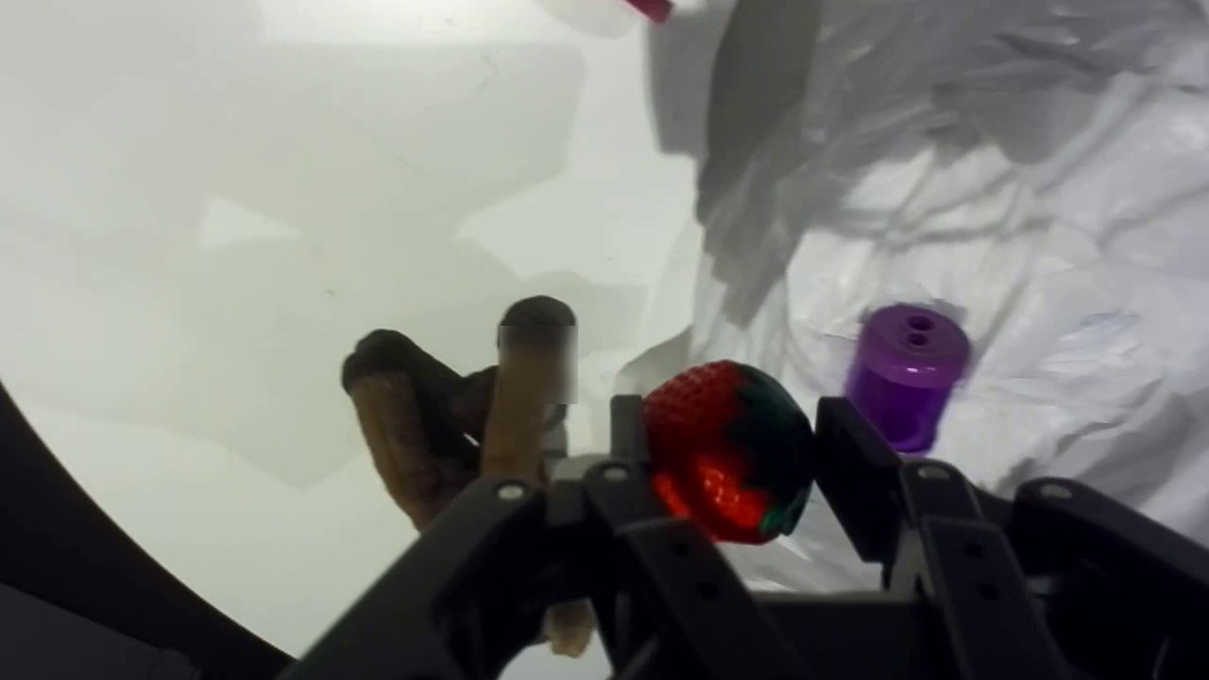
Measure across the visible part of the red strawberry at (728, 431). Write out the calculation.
True span ≈ 4.4 cm
Edges: (720, 360), (741, 543)
Apparent span = √((741 − 720)² + (543 − 360)²) = 184 px
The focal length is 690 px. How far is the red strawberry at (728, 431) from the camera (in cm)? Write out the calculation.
Distance = focal length × true span / apparent span = 690 × 4.4 / 184 = 16.5 cm
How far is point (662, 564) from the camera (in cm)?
9.3
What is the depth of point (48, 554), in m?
1.710
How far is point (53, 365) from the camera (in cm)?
34.1
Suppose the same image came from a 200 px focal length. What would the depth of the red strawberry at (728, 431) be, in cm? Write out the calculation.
Distance = focal length × true span / apparent span = 200 × 4.4 / 184 = 4.8 cm
